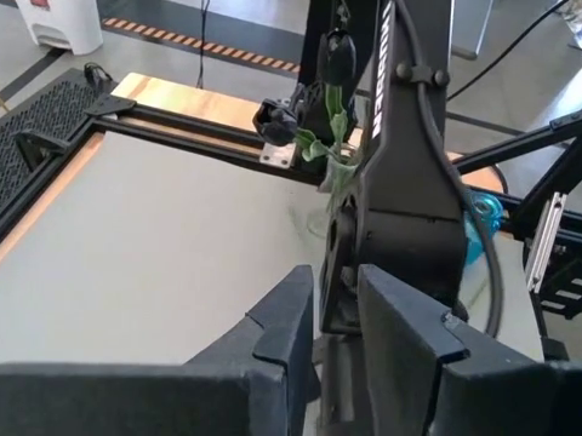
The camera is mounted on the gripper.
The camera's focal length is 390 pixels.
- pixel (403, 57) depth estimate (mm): 221
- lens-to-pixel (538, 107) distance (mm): 2620
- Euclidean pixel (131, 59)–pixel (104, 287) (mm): 2142
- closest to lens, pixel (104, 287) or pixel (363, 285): pixel (363, 285)
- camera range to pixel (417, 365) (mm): 67
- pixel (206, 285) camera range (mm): 501
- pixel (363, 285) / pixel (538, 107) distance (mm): 3118
